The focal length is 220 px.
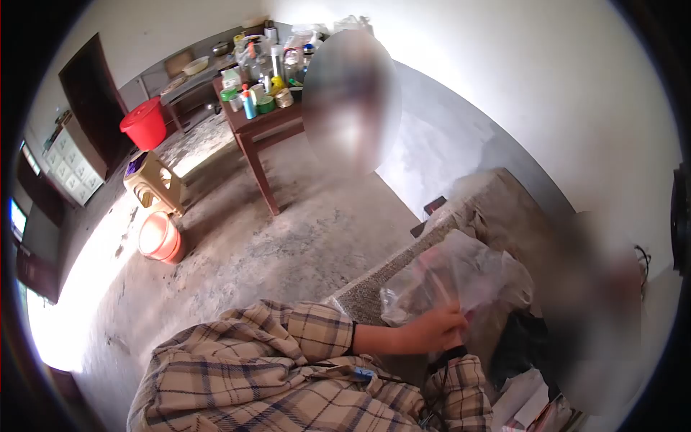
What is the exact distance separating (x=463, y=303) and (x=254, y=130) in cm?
112.7

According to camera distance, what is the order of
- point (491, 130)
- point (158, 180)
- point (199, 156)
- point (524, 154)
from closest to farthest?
point (524, 154)
point (491, 130)
point (158, 180)
point (199, 156)

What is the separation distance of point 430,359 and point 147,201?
8.311 feet

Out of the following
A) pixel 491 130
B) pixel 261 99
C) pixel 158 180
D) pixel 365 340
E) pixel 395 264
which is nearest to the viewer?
pixel 365 340

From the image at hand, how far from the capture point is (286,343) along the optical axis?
0.250 meters

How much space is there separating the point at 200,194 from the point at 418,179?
1848 mm

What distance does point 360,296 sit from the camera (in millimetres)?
540

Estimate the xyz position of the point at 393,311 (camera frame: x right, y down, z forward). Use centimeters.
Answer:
(10.0, 21.6, 48.5)

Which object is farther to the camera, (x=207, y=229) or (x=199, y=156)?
(x=199, y=156)

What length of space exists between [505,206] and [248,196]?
5.710ft

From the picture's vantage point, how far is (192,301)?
125.2 centimetres

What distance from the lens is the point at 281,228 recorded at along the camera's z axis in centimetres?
155.4

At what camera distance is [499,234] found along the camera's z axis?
620mm

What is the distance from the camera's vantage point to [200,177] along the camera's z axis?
5.910 ft

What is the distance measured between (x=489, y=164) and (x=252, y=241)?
1.531m

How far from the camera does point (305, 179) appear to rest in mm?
1728

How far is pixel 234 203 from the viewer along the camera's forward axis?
5.410ft

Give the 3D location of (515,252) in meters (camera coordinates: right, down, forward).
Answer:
(0.540, 0.108, 0.575)

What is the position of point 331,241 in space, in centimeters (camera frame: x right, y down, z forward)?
(-13.4, 15.4, 150.7)

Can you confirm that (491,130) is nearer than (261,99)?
Yes

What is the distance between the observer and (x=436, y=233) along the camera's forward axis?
63.8cm

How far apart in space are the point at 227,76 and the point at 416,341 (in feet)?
5.210

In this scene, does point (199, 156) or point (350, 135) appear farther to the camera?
point (199, 156)
